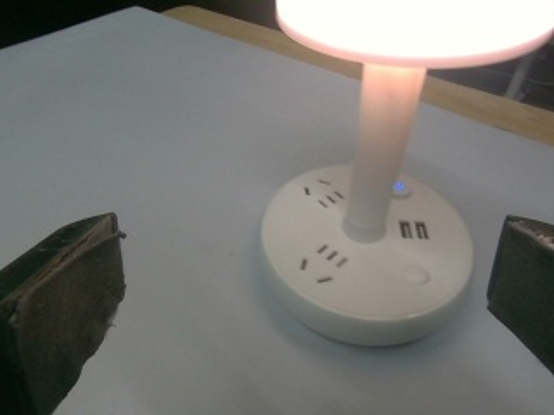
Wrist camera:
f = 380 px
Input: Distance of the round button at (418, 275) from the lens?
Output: Somewhere near 18.7 centimetres.
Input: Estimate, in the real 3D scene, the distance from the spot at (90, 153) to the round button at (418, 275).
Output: Roughly 27.1 centimetres.
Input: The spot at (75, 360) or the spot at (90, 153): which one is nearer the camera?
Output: The closer one is the spot at (75, 360).
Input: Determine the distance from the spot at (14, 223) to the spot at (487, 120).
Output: Close to 41.8 centimetres.
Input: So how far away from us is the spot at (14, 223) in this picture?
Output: Close to 25.6 centimetres.
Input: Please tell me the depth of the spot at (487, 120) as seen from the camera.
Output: I'd say 37.3 centimetres.
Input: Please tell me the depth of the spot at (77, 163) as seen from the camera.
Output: 30.2 centimetres or so.
